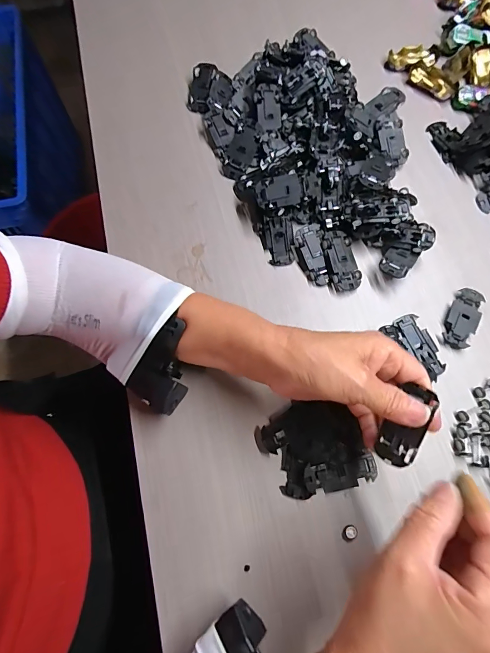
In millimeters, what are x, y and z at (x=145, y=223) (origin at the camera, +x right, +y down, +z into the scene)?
(-116, -121, 423)

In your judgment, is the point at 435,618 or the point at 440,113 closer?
the point at 435,618

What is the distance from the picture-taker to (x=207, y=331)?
28.5 cm

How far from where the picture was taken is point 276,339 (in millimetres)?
272

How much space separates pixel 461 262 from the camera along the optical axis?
1.290ft

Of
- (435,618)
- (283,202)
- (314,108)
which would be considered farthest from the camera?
(314,108)

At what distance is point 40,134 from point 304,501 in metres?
1.272

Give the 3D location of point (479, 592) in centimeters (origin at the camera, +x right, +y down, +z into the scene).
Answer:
(12.4, 14.0, 19.1)

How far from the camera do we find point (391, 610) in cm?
20.0

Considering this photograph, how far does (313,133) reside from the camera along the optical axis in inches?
16.22

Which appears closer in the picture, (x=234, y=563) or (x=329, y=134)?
(x=234, y=563)

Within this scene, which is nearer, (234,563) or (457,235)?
(234,563)

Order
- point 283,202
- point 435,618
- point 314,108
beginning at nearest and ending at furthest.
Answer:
1. point 435,618
2. point 283,202
3. point 314,108

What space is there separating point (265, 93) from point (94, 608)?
2.014 ft

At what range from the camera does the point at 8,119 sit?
126.3cm

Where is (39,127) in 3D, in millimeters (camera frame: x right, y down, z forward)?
(-618, -600, 1092)

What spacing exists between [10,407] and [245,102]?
0.450 meters

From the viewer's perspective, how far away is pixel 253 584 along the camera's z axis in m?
0.296

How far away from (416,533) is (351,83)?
49.3cm

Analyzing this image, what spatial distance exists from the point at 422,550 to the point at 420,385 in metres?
0.114

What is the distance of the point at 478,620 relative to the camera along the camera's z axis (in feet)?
0.601

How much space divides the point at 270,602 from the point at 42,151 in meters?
1.315

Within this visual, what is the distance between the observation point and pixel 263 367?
0.278 m
